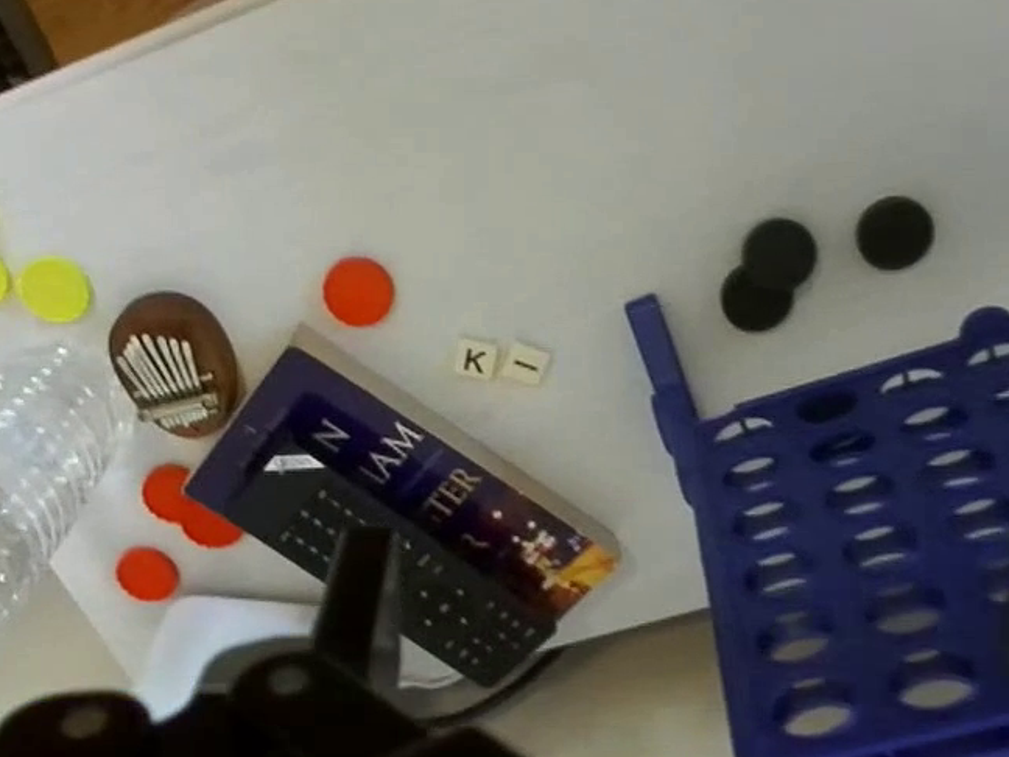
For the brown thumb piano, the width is 53mm.
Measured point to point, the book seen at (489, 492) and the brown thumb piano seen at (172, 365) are 159mm apart.
